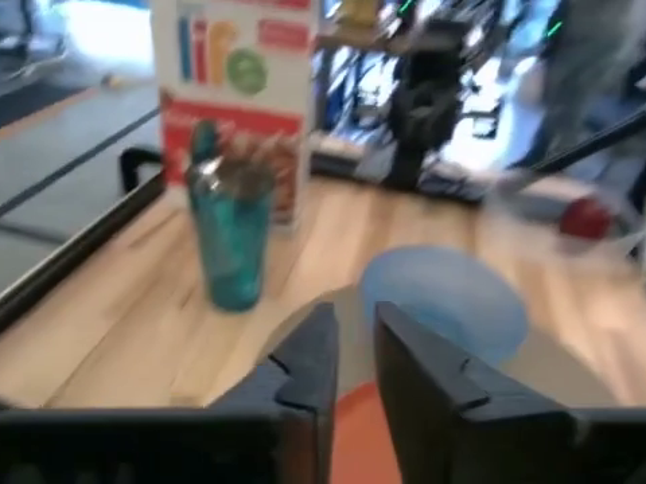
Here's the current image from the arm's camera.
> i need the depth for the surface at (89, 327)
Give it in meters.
0.454 m
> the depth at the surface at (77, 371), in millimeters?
410 mm
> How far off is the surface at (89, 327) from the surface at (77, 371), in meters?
0.056 m
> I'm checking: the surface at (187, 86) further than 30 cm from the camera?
Yes
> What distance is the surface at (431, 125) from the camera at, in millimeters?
536 mm
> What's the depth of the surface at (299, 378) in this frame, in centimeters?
6.6 cm
